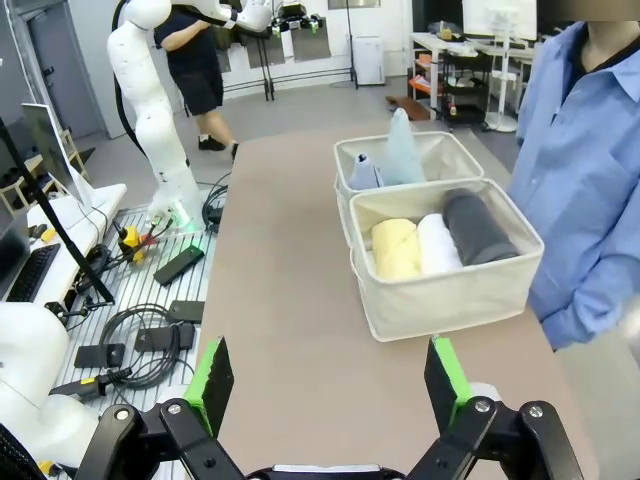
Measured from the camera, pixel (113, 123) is 376 cm away.
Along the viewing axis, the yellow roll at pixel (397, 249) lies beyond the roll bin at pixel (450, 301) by 9 cm.
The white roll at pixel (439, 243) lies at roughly 60 cm from the camera.
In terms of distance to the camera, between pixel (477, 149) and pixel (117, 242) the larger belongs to pixel (477, 149).
